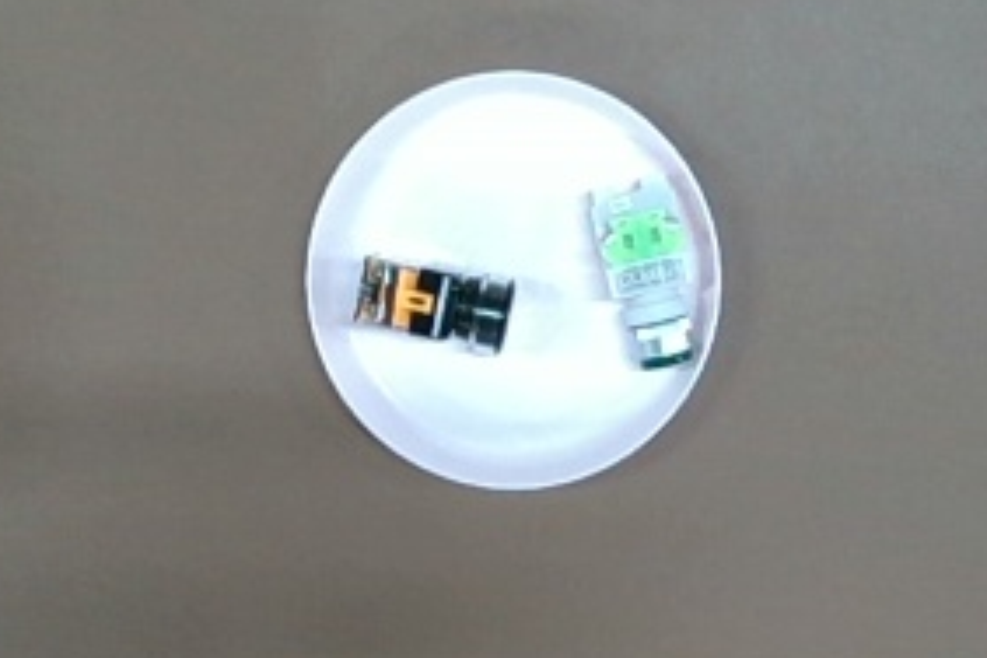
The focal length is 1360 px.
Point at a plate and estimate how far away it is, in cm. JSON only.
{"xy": [481, 176], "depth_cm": 60.2}
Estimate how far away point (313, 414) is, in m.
0.634
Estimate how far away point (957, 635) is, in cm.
63.8
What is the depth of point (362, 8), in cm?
59.5
